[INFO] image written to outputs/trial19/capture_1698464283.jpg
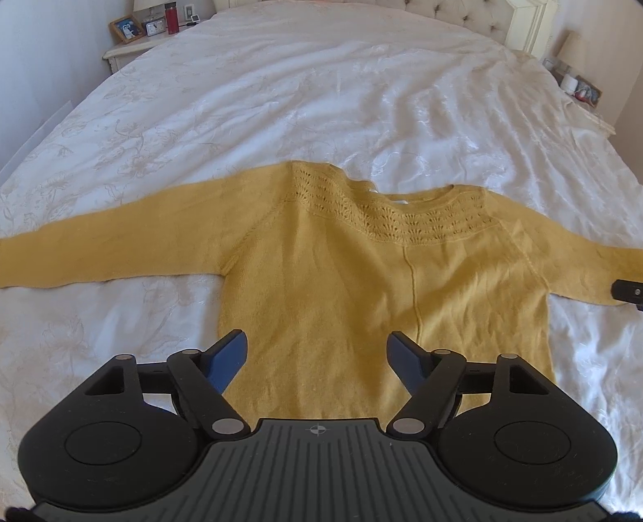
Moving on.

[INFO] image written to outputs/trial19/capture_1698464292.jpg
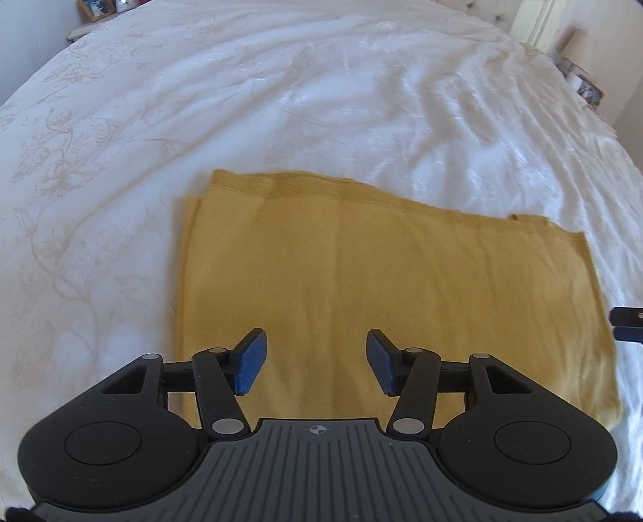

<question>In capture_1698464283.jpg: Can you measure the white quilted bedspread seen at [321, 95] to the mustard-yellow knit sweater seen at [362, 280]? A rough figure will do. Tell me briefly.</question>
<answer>Around 393 mm.</answer>
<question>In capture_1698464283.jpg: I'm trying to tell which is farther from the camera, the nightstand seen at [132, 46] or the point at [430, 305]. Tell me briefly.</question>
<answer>The nightstand seen at [132, 46] sits farther back.</answer>
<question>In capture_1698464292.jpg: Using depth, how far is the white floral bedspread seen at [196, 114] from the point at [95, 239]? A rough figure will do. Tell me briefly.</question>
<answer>Roughly 163 mm in a straight line.</answer>
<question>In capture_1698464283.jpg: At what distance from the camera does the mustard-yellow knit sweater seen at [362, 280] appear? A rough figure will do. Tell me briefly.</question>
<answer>Maybe 306 mm.</answer>
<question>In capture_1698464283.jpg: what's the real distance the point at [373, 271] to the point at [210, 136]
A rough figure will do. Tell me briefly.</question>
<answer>Around 321 mm, point to point.</answer>
